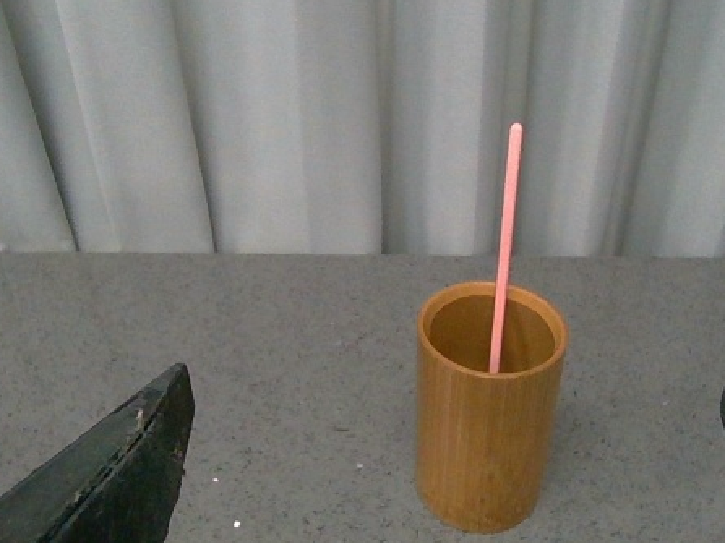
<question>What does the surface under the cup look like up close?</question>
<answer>It is grey with a fine speckled texture.</answer>
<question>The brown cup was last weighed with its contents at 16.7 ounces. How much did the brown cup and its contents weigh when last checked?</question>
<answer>The brown cup and its contents weighed 16.7 ounces.</answer>
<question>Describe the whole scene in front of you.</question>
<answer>A brown, wood-like cup stands on a grey speckled surface, with a slim pink stick leaning inside it. Pale grey curtains hang in folds across the background. A dark, worn gripper finger reaches in from the lower left, and a bit of something dark shows at the right edge.</answer>
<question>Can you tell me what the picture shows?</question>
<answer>I see a brown cylindrical cup with a thin pink stick standing in it, on a grey speckled surface in front of a pale curtain.</answer>
<question>Depth estimate for the point at 412,495, please. Report lengths in centimetres.</question>
<answer>42.0 centimeters.</answer>
